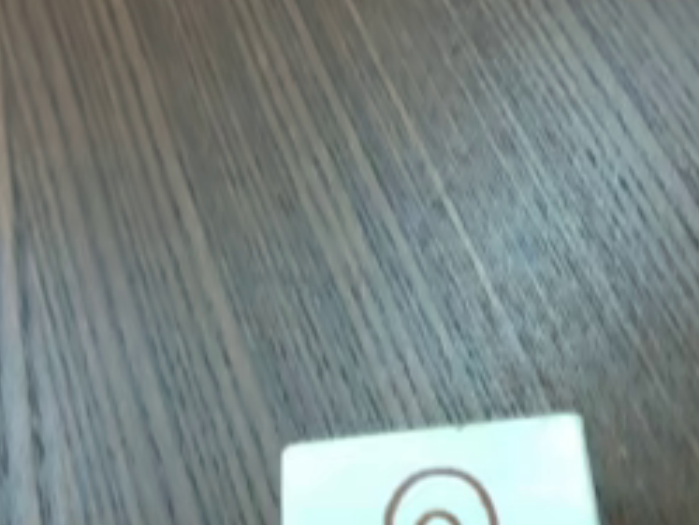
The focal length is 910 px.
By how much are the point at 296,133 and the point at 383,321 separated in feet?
0.120

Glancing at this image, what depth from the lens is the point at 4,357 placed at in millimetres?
140

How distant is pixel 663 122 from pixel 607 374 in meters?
0.041

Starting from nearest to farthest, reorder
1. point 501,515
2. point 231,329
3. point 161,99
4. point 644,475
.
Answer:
1. point 501,515
2. point 644,475
3. point 231,329
4. point 161,99

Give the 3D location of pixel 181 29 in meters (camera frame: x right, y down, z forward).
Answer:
(-0.029, -0.040, 0.162)

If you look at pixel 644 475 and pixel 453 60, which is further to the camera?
pixel 453 60

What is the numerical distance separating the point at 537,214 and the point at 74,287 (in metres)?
0.071

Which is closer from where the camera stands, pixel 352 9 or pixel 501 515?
pixel 501 515

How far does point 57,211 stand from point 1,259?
0.011m

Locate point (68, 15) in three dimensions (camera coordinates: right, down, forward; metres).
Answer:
(-0.050, -0.044, 0.170)

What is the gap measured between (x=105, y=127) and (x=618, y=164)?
0.084 m

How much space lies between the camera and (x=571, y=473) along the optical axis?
0.084 m

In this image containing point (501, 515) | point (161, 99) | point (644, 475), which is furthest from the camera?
point (161, 99)

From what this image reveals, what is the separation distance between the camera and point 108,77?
0.527 feet

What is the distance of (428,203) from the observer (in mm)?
136

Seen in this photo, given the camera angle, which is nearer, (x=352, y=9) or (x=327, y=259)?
(x=327, y=259)

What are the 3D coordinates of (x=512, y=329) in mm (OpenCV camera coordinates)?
(23, 9, 124)

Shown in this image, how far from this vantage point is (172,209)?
0.478 feet

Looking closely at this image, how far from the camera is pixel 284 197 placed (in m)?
0.142

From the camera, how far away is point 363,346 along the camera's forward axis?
0.128 meters

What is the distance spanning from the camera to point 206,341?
134 millimetres

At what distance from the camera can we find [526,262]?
0.420 feet
